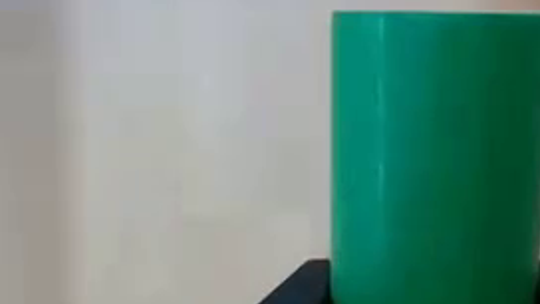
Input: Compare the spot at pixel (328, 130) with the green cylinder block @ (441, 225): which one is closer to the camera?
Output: green cylinder block @ (441, 225)
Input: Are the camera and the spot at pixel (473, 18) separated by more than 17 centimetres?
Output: no
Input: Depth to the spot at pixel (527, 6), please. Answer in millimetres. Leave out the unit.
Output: 202
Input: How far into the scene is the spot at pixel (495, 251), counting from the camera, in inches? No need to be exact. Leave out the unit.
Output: 3
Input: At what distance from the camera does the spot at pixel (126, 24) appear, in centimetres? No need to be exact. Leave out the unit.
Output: 25
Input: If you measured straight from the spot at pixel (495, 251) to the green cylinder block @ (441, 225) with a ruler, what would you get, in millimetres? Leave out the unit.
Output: 8
